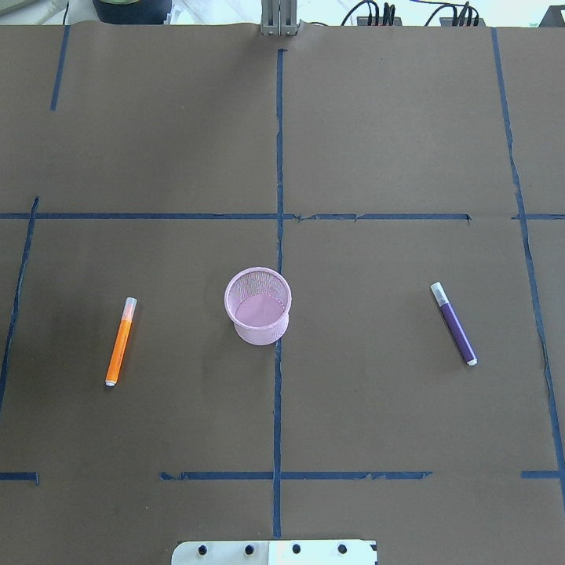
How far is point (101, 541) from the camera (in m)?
0.728
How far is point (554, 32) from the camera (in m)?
1.036
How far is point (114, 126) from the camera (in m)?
0.954
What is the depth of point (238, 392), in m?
0.794
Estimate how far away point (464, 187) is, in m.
0.924
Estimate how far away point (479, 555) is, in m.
0.721
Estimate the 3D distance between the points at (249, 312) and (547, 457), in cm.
47.0
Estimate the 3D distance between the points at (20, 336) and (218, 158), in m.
0.421
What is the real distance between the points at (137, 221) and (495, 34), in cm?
74.8
